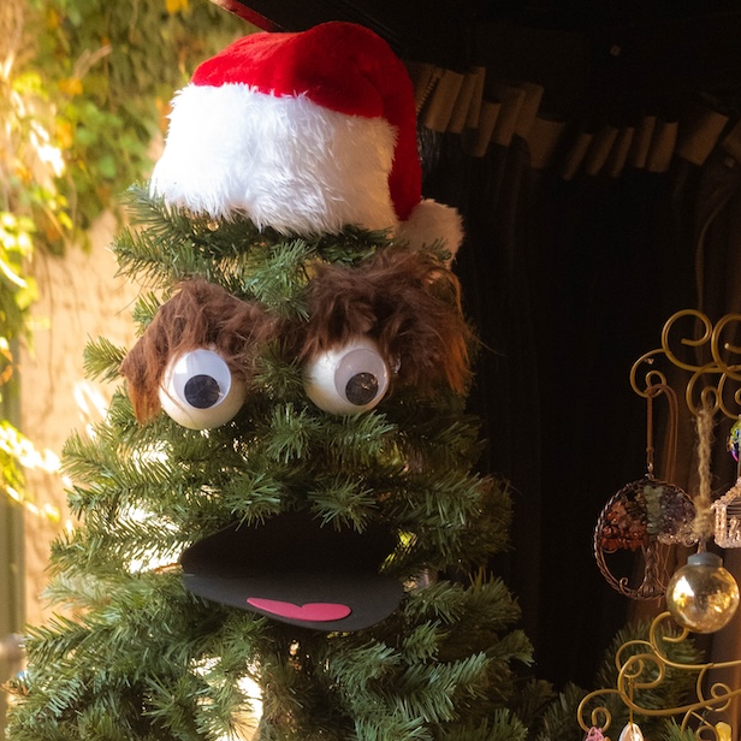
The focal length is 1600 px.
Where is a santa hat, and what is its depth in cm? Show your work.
Pixel: (302, 137)
Edges: (172, 111), (456, 212)
Size in pixels = √((456 - 172)² + (212 - 111)²) = 301 px
Real size ≈ 29.8 cm
Depth = focal length · real size / size in pixels = 1600 · 29.8 / 301 = 158.4 cm
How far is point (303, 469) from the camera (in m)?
1.562
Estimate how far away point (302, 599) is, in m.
1.524
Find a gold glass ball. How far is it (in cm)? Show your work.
Pixel: (703, 594)
Edges: (700, 633), (704, 552)
Size in pixels = √((704 - 700)² + (633 - 552)²) = 81 px
Real size ≈ 7.0 cm
Depth = focal length · real size / size in pixels = 1600 · 7.0 / 81 = 138.3 cm
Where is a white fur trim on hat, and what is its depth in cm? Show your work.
Pixel: (277, 161)
Edges: (166, 142), (387, 181)
Size in pixels = √((387 - 166)² + (181 - 142)²) = 224 px
Real size ≈ 22.0 cm
Depth = focal length · real size / size in pixels = 1600 · 22.0 / 224 = 157.1 cm
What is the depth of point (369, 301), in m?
1.546
